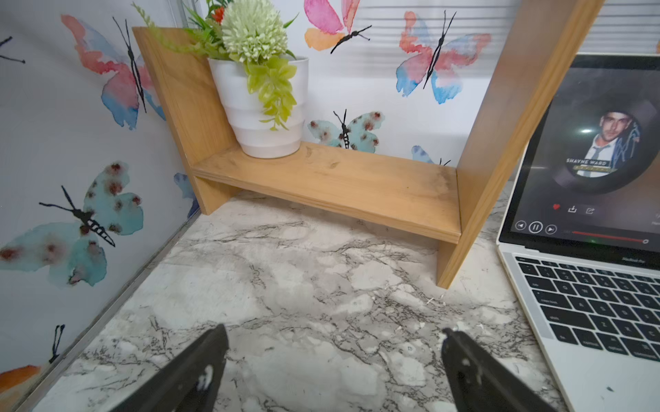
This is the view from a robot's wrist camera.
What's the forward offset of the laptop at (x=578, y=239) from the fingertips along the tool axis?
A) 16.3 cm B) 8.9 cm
A)
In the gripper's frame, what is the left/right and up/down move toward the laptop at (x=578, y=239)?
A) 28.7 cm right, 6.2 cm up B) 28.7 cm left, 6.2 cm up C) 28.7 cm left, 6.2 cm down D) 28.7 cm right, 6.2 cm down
D)
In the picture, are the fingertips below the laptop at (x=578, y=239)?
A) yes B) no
A)
